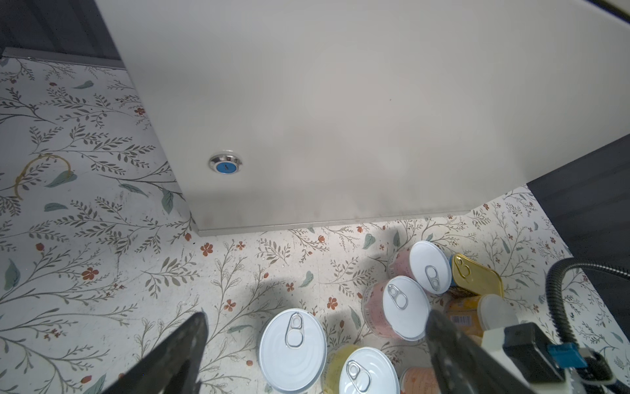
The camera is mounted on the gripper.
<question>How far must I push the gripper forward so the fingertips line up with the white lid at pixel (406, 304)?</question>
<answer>15cm</answer>
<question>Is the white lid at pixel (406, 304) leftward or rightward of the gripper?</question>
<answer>Right</answer>
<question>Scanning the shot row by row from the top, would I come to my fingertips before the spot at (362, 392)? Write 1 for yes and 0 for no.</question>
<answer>1</answer>
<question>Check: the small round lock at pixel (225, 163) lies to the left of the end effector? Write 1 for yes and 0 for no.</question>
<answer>1</answer>
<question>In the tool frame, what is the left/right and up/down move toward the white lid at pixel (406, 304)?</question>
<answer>13cm to the right, 17cm down</answer>
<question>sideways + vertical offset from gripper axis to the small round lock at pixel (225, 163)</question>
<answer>7cm to the left, 3cm up</answer>
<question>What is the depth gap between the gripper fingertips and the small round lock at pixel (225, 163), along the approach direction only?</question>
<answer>11cm</answer>
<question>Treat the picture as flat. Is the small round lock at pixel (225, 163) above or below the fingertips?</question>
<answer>Above</answer>
